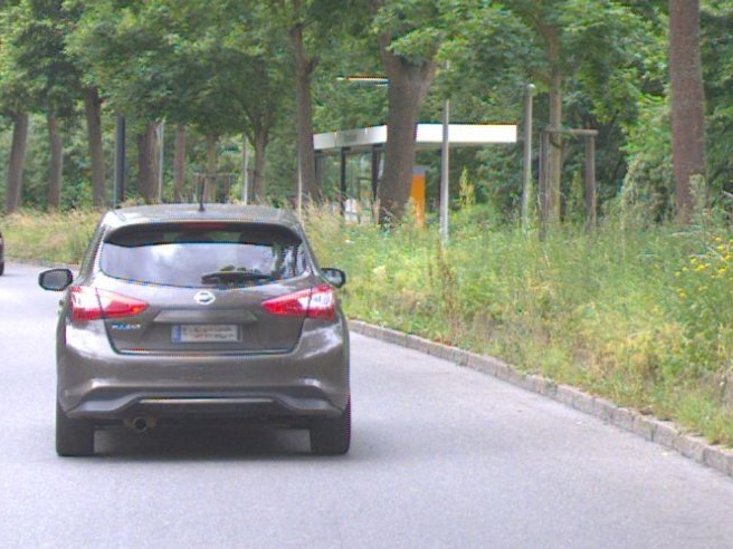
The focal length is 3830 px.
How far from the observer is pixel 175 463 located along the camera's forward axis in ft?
75.8

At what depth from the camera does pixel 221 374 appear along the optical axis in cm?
2169

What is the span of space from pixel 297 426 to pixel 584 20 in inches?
816

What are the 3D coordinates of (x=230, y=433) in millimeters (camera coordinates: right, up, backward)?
(-795, -927, -22465)

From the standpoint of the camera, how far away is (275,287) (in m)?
21.9

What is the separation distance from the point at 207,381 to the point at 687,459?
3.26 meters

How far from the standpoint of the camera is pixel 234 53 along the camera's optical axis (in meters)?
71.8

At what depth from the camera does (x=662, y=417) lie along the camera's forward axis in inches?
998

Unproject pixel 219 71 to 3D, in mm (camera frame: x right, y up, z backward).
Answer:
(-2819, 3863, -73300)

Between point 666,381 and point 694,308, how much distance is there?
3464 mm

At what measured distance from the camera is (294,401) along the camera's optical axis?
71.3ft

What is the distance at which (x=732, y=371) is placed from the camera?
25.1 m

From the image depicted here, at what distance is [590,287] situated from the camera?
35.1 metres

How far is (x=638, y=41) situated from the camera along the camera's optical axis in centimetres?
4083

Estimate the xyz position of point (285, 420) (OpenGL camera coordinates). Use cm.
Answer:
(-46, -82, -2177)
